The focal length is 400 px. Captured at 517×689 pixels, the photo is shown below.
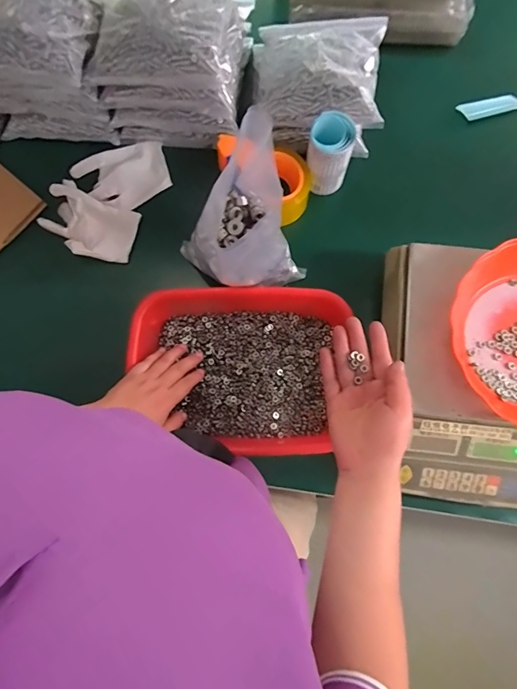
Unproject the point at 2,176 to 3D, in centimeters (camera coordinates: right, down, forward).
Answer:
(-40.2, -26.4, 62.6)

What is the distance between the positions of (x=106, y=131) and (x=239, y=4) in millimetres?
269

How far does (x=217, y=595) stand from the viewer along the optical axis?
220 millimetres

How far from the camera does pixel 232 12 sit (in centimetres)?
55.9

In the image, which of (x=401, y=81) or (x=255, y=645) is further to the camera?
(x=401, y=81)

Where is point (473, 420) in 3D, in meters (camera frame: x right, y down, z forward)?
(0.245, 0.087, 0.455)

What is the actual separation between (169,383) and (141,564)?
297 mm

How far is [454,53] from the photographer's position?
660 mm

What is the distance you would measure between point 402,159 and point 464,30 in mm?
231

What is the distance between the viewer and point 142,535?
0.23 m

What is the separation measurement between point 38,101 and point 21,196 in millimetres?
141

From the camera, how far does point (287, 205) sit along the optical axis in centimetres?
58.6

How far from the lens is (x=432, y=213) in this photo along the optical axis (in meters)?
0.67

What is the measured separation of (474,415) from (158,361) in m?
0.38

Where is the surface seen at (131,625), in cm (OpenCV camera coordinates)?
(-6.1, 13.4, 19.1)

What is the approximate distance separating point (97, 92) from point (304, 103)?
292 mm

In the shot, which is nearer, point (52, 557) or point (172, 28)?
point (52, 557)

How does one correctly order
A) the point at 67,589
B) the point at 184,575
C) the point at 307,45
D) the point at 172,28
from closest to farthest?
the point at 67,589 → the point at 184,575 → the point at 172,28 → the point at 307,45

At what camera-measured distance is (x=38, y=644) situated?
17.0 cm

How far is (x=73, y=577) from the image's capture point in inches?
7.62

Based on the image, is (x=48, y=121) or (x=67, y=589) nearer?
(x=67, y=589)

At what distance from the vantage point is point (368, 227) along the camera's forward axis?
696 mm

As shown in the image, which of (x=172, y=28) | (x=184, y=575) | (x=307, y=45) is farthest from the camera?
(x=307, y=45)
